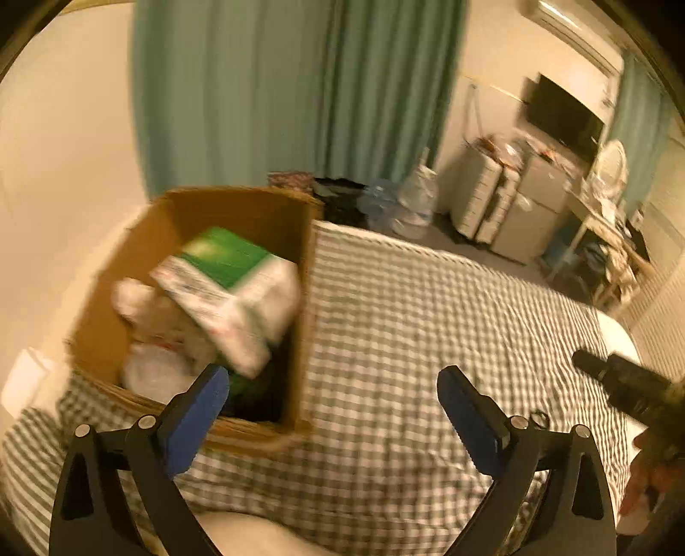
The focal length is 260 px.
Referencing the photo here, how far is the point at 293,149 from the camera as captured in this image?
1.55 m

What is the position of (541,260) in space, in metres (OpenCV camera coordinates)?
(1.787, -0.277, 1.715)

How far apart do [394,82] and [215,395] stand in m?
2.03

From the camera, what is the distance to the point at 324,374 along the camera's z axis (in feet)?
1.03

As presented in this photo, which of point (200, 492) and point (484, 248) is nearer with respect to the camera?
point (200, 492)

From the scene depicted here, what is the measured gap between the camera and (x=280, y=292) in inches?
7.41

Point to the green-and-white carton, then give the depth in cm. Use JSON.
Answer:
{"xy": [231, 295], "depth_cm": 16.6}

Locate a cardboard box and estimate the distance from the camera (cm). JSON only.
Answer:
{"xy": [240, 214], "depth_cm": 32.8}

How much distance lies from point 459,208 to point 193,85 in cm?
171.2

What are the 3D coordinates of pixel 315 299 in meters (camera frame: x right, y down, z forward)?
(-0.025, 0.010, 0.394)

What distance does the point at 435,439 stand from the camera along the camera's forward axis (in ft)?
0.89

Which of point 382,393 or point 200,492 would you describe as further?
point 382,393

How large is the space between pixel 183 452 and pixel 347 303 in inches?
13.32

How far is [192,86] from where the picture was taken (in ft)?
1.66

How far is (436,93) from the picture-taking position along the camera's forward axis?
1.33m

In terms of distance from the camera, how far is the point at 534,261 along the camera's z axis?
1680 millimetres

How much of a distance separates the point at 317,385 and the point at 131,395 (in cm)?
21.2

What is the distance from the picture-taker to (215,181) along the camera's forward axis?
82.9cm

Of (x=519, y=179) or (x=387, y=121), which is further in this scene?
(x=387, y=121)
